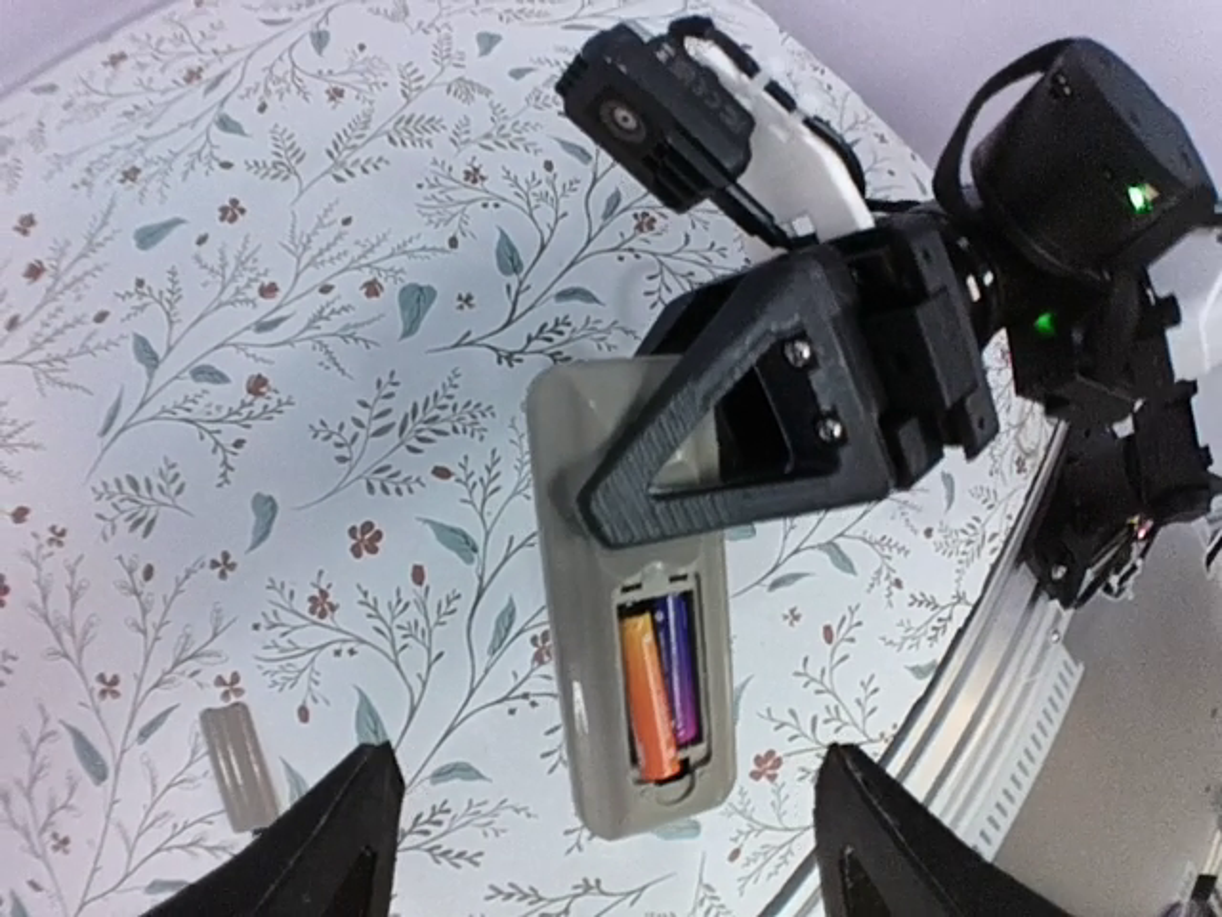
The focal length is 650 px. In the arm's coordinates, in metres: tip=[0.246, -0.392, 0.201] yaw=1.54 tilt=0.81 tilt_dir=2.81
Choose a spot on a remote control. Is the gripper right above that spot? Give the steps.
Remote control: at (631, 631)
Where the gripper would land: (474, 706)
Gap right in the image ≈ 0.022 m
Gap up in the image ≈ 0.029 m
Image right, in the arm's axes = (cos(yaw), sin(yaw)) = (cos(1.54), sin(1.54)) = (0.031, 1.000)
Image up, in the arm's axes = (-sin(yaw), cos(yaw)) = (-1.000, 0.031)
Move = gap right × image right + gap up × image up = 0.022 × (0.031, 1.000) + 0.029 × (-1.000, 0.031) = (-0.028, 0.023) m
New position = tip + move = (0.246, -0.392) + (-0.028, 0.023) = (0.218, -0.369) m
Distance to move = √((-0.028)² + 0.023²) = 0.036 m
Lined up (within 0.02 m)? 0.036 ≥ 0.02, so no
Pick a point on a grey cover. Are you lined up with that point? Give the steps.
Grey cover: at (239, 761)
Where the gripper would land: (474, 706)
Gap right in the image ≈ -0.105 m
Gap up in the image ≈ -0.034 m
Image right, in the arm's axes = (cos(yaw), sin(yaw)) = (cos(1.54), sin(1.54)) = (0.031, 1.000)
Image up, in the arm's axes = (-sin(yaw), cos(yaw)) = (-1.000, 0.031)
Move = gap right × image right + gap up × image up = -0.105 × (0.031, 1.000) + (-0.034) × (-1.000, 0.031) = (0.031, -0.106) m
New position = tip + move = (0.246, -0.392) + (0.031, -0.106) = (0.277, -0.498) m
Distance to move = √(0.031² + (-0.106)²) = 0.110 m
Lined up (within 0.02 m)? 0.110 ≥ 0.02, so no
